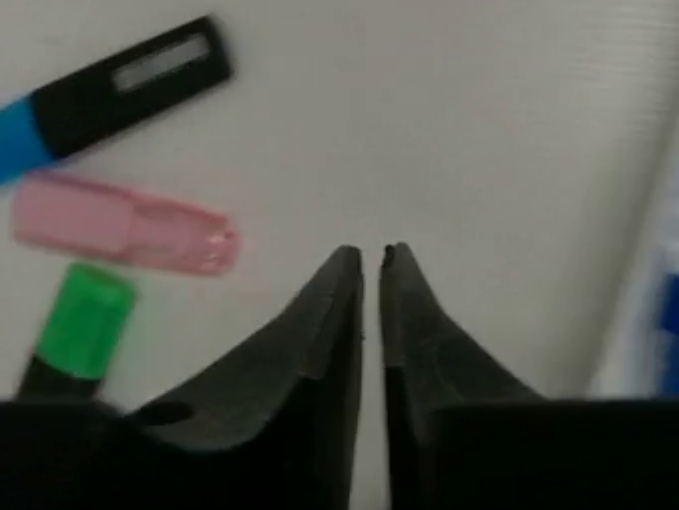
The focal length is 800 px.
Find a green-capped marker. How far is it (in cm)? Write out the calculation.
Pixel: (91, 308)
Endpoints: (45, 327), (111, 353)
Size in the image = √((111 - 45)² + (353 - 327)²) = 71 px
Physical size ≈ 2.4 cm
Distance = focal length × physical size / size in the image = 800 × 2.4 / 71 = 27.0 cm
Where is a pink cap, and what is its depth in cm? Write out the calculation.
Pixel: (69, 213)
Endpoints: (118, 261), (133, 190)
Size in the image = √((133 - 118)² + (261 - 190)²) = 73 px
Physical size ≈ 2.5 cm
Distance = focal length × physical size / size in the image = 800 × 2.5 / 73 = 27.4 cm
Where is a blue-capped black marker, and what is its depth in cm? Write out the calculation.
Pixel: (181, 63)
Endpoints: (80, 71), (110, 137)
Size in the image = √((110 - 80)² + (137 - 71)²) = 72 px
Physical size ≈ 2.5 cm
Distance = focal length × physical size / size in the image = 800 × 2.5 / 72 = 27.8 cm
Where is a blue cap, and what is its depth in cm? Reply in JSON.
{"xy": [3, 147], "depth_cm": 27.9}
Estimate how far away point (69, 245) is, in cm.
27.4
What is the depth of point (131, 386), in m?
0.274
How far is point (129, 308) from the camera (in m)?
0.272
